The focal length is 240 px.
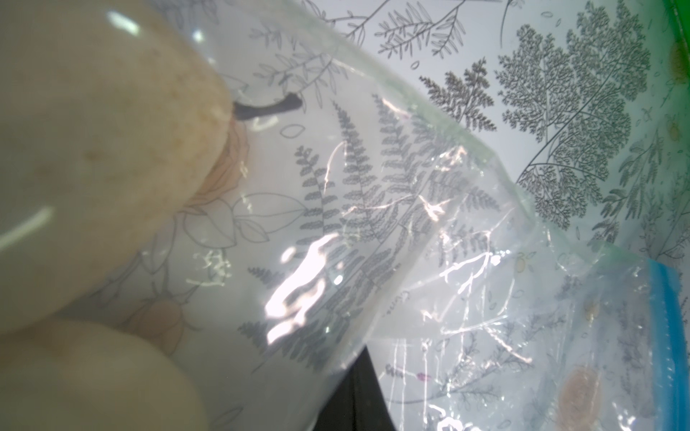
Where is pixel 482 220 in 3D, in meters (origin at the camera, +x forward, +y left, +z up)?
(0.120, -0.066, -0.003)

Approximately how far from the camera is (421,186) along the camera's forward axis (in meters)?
0.11

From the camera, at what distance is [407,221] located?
0.11 metres

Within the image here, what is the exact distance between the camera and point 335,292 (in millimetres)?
97

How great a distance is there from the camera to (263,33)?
88mm

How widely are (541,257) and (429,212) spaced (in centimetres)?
7.7

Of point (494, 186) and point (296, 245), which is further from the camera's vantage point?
point (494, 186)

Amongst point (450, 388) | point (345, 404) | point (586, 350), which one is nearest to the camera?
point (345, 404)

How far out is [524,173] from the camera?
129mm

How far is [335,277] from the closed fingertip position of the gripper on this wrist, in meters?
0.03

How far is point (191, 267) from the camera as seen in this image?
3.19 inches

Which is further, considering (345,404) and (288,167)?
(288,167)

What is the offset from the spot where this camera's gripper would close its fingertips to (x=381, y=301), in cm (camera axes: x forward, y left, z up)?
(0.8, -1.4, 1.6)

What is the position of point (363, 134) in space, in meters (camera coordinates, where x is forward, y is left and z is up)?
(0.100, -0.006, 0.031)

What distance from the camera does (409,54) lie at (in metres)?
0.11

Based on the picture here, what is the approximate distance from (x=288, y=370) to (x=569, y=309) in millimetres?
158

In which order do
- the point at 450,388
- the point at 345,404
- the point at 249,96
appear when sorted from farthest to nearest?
the point at 450,388 → the point at 249,96 → the point at 345,404

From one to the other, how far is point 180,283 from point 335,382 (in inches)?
2.29

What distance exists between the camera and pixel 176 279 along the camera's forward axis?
0.08m

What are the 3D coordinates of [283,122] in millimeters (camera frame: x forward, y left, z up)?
(90, 24, 32)

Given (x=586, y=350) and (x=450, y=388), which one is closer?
(x=450, y=388)

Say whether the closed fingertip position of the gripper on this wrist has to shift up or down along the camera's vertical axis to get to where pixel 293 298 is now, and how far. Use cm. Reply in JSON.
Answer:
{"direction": "up", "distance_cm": 2.1}

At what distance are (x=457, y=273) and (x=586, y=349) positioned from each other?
0.11 meters

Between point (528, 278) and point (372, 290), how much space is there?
9.1 centimetres

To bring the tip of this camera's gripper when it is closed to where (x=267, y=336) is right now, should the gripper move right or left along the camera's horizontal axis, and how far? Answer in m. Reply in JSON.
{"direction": "left", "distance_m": 0.030}

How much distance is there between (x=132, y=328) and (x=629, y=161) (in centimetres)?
27.5

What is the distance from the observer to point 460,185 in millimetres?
116
